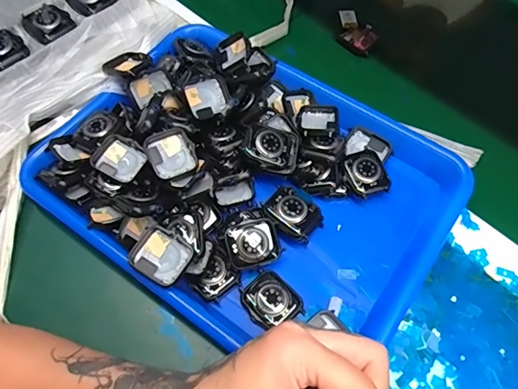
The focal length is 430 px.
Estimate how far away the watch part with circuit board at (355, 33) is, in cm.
49.4
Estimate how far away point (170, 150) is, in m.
0.355
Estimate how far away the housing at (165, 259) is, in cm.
32.6
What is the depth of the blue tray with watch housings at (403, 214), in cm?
37.5
